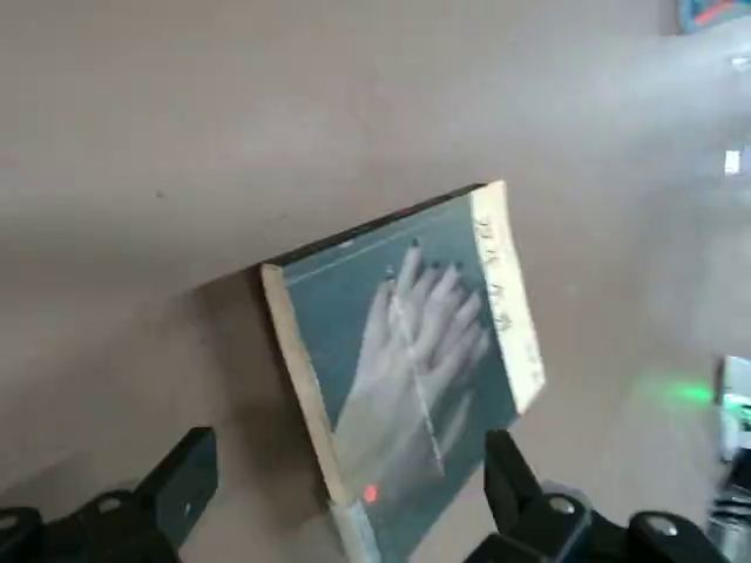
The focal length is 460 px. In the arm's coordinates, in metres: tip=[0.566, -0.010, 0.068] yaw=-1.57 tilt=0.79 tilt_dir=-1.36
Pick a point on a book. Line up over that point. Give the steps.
Book: at (403, 319)
Where the gripper would land: (254, 401)
Error right in the picture ≈ 0.070 m
Error up in the picture ≈ 0.036 m
Picture right, in the arm's axes = (cos(yaw), sin(yaw)) = (cos(-1.57), sin(-1.57)) = (0.001, -1.000)
Picture up, in the arm's axes = (-sin(yaw), cos(yaw)) = (1.000, 0.001)
Move = error right · picture right + error up · picture up = 0.070 · (0.001, -1.000) + 0.036 · (1.000, 0.001) = (0.036, -0.070) m
Goal = tip + move = (0.566, -0.010) + (0.036, -0.070) = (0.602, -0.080) m
Distance to move = √(0.036² + (-0.070)²) = 0.079 m
Lined up before moving (within 0.02 m)? 0.079 ≥ 0.02, so no
